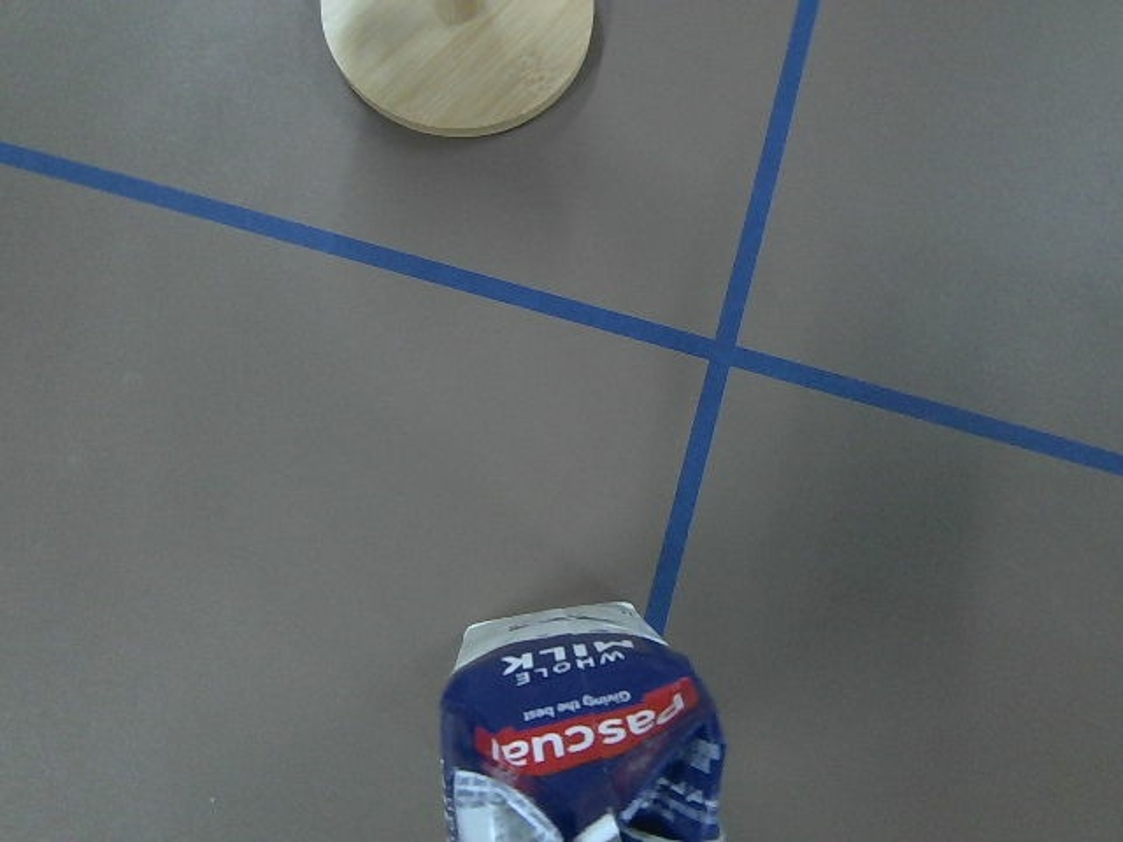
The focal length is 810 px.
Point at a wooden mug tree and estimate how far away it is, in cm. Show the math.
Pixel: (453, 69)
Opposite edges: (339, 68), (579, 68)
Apparent size = 579 - 339 = 240 px
Physical size: about 10.9 cm
Depth = focal length * physical size / apparent size = 810 * 10.9 / 240 = 36.8 cm
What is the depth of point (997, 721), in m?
0.357
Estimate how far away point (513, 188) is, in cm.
37.8
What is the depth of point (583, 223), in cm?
37.7
